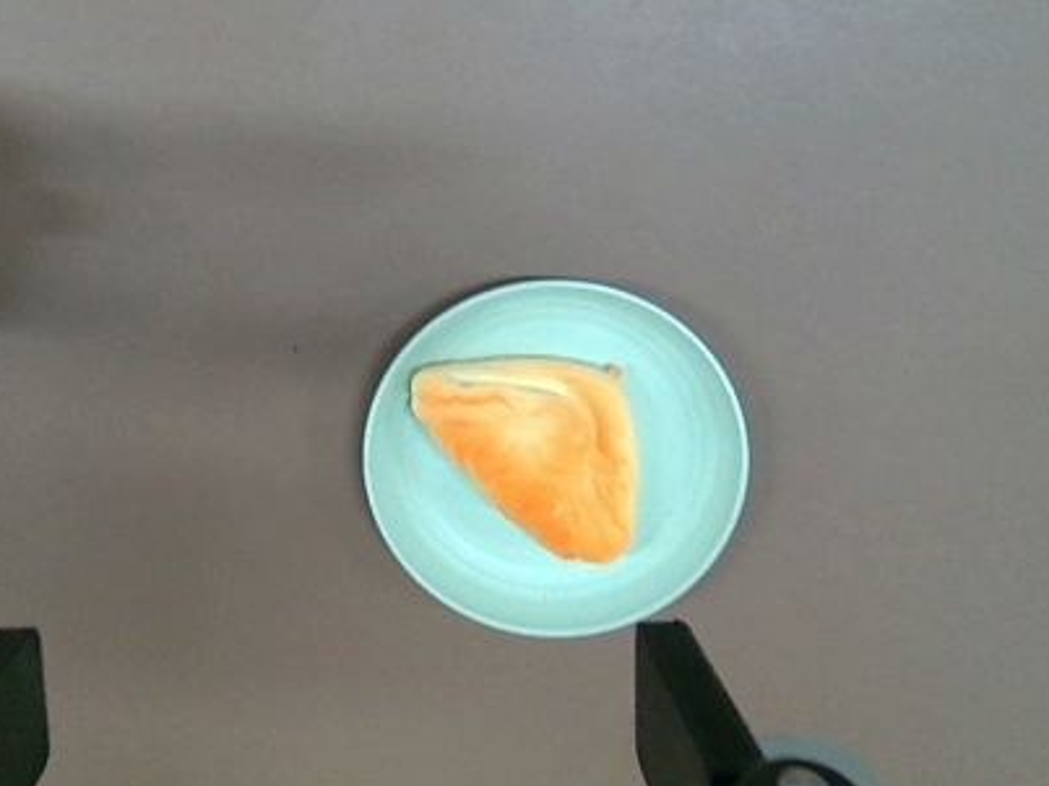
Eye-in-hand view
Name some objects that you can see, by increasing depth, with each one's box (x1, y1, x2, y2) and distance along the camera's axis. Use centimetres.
1. bread slice: [411, 357, 638, 562]; 50.2 cm
2. light green plate: [364, 281, 747, 638]; 54.9 cm

